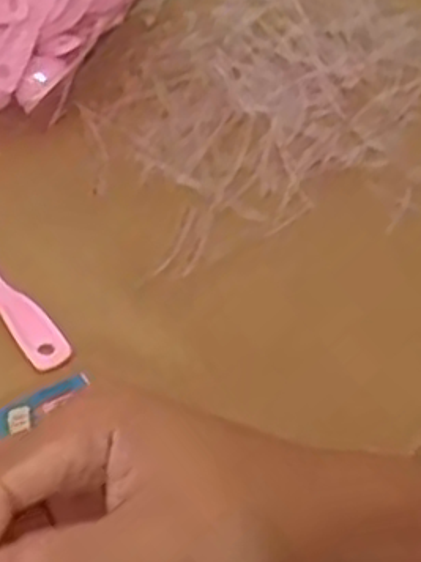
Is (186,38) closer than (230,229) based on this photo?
No

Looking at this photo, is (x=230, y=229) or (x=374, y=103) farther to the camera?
(x=374, y=103)

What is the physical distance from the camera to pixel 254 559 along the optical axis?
29.5 centimetres

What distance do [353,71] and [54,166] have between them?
190mm

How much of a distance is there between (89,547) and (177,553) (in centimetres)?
2.7

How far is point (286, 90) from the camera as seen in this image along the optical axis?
1.853 feet

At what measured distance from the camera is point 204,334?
463 mm

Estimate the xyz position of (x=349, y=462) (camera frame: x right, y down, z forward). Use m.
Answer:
(0.048, 0.063, 0.330)

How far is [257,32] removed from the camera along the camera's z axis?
2.001 feet

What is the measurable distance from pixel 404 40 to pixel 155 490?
0.404 metres

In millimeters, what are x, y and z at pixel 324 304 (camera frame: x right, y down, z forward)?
(57, 12, 485)

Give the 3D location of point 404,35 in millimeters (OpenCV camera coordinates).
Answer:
(118, -150, 611)

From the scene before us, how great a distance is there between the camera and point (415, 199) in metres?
0.523

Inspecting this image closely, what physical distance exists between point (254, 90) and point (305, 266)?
0.423 ft

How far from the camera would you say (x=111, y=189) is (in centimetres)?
51.6

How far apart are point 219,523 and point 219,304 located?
192 mm

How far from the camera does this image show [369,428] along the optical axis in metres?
0.445

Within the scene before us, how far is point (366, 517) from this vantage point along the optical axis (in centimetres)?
31.4

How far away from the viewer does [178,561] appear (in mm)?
288

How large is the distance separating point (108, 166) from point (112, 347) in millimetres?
123
